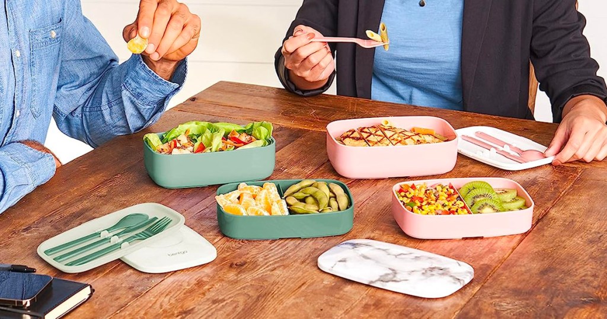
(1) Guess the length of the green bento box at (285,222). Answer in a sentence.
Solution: The longest side of the green bento box at (285,222) is approximately 0.17 metres.
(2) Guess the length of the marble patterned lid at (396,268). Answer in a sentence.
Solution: The longest side of the marble patterned lid at (396,268) is approximately 0.18 metres.
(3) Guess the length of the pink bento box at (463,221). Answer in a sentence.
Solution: The longest side of the pink bento box at (463,221) is approximately 0.17 metres.
